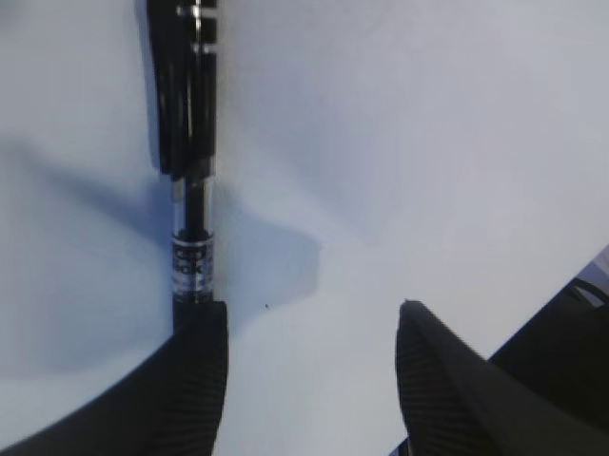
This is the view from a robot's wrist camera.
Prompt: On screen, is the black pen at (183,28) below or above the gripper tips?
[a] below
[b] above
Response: [b] above

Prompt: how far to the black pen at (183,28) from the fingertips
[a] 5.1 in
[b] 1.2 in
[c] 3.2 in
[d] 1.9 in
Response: [c] 3.2 in

